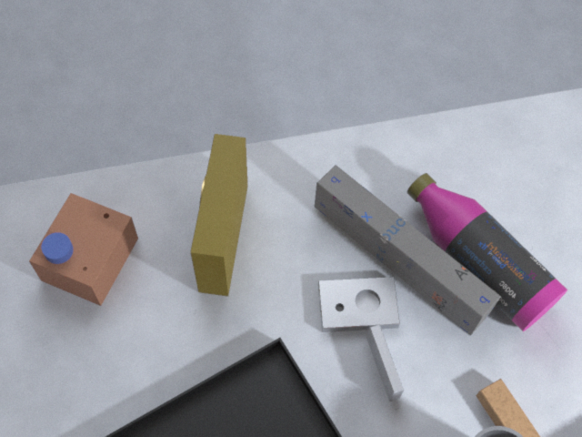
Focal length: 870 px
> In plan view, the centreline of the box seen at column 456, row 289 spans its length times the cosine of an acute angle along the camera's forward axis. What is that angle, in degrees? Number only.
50
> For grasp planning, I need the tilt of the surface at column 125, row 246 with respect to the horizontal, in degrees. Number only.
90
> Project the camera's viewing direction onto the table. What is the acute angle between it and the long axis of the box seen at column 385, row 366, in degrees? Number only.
20
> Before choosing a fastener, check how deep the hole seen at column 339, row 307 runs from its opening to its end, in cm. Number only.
1
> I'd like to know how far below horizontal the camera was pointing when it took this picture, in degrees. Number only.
64
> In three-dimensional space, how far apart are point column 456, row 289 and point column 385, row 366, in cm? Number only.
10
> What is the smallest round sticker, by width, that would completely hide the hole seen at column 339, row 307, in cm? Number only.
1
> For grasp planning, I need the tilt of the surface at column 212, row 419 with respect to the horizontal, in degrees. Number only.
0
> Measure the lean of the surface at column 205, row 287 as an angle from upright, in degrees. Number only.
0
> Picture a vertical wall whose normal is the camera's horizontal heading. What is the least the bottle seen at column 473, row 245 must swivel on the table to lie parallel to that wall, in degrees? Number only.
50
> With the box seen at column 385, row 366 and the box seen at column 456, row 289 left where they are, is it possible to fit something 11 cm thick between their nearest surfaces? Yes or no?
No
